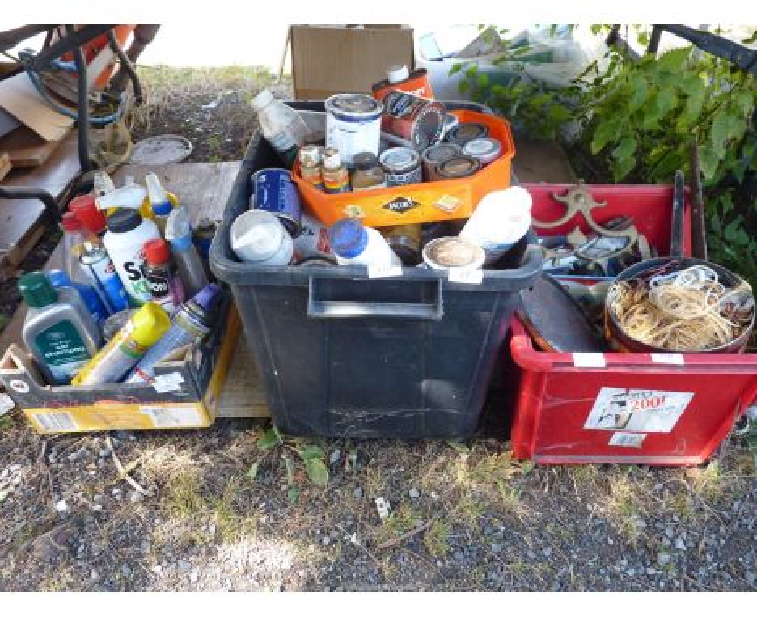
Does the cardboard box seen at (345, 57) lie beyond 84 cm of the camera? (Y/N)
Y
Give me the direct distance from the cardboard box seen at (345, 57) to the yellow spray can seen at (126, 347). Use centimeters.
94 cm
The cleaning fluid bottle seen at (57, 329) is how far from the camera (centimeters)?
130 cm
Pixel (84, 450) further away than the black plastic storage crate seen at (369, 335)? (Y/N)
Y
